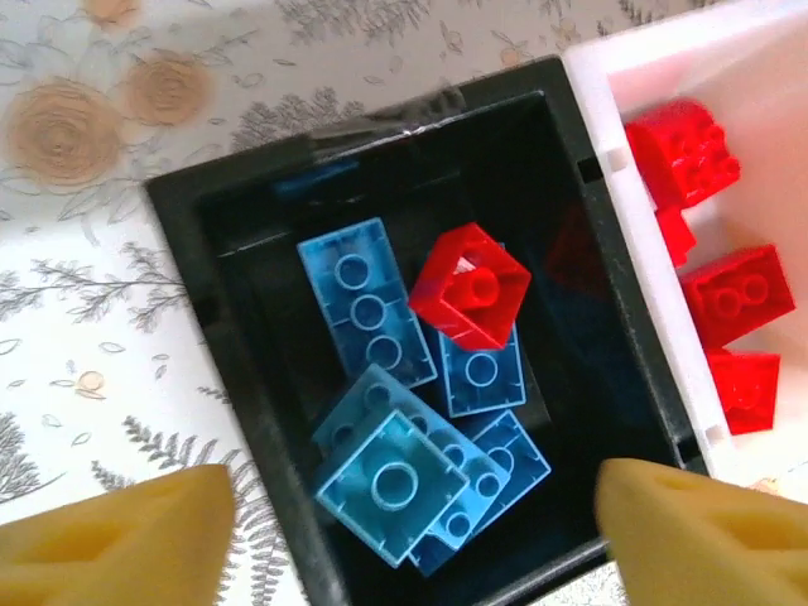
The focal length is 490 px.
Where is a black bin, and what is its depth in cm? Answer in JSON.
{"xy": [506, 163], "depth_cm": 17.4}
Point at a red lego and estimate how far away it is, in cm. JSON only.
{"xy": [470, 289], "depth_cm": 16.7}
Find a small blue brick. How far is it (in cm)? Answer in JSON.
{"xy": [374, 392], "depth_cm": 15.7}
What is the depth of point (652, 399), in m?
0.147
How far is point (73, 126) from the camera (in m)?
0.184
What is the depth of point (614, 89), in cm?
16.3
